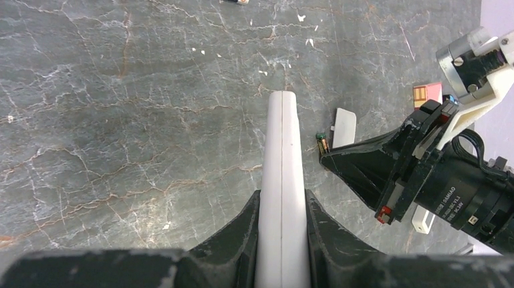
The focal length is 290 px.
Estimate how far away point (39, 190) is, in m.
0.158
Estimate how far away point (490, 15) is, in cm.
69.5
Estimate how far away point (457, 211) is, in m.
0.213
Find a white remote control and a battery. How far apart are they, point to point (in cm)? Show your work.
White remote control: pixel (282, 147), depth ≈ 12.6 cm
Battery: pixel (323, 141), depth ≈ 31.0 cm
Difference across the image ≈ 4.3 cm
Depth difference = 31.0 - 12.6 = 18.4 cm
Distance = √(difference across the image² + depth difference²) = √(4.3² + 18.4²) = 18.9 cm
